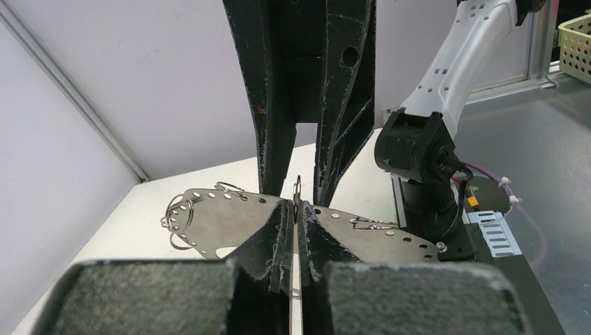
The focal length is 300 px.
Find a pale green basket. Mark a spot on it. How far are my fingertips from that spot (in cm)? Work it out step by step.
Where the fingertips would meet: pixel (297, 206), depth: about 14.9 cm
Pale green basket: pixel (575, 29), depth: about 53.0 cm
Forward = object depth - fingertip depth = 53.0 - 14.9 = 38.1 cm
Right of the fingertips: about 48.9 cm
Down from the fingertips: about -26.4 cm
Straight-line distance = sqrt(forward^2 + right^2 + down^2) = sqrt(38.1^2 + 48.9^2 + (-26.4)^2) = 67.4 cm
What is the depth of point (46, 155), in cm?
64.6
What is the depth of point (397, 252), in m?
0.164
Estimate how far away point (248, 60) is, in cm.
16.7
